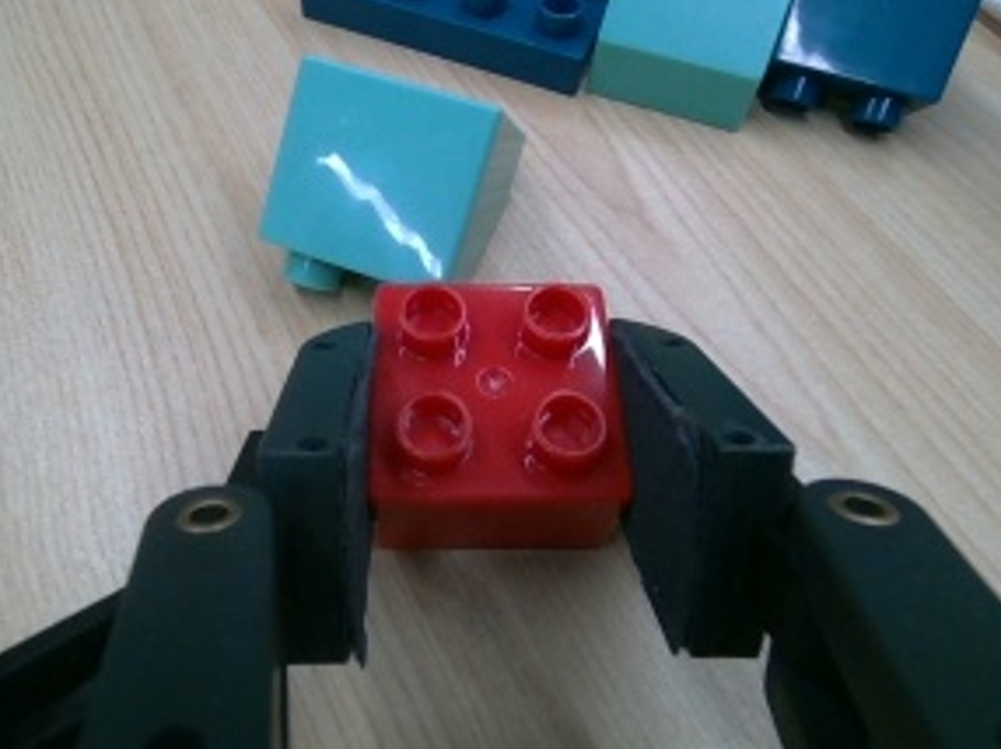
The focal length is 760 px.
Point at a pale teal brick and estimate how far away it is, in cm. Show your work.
Pixel: (390, 180)
Opposite edges: (364, 275), (416, 86)
Apparent span = sqrt((416 - 364)**2 + (275 - 86)**2) = 196 px
Actual span ~ 2.8 cm
Depth = focal length * actual span / apparent span = 760 * 2.8 / 196 = 10.9 cm
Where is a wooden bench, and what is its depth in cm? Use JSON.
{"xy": [92, 239], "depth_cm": 13.4}
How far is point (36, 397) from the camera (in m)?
0.117
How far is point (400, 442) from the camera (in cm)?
7.9
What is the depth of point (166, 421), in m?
0.115
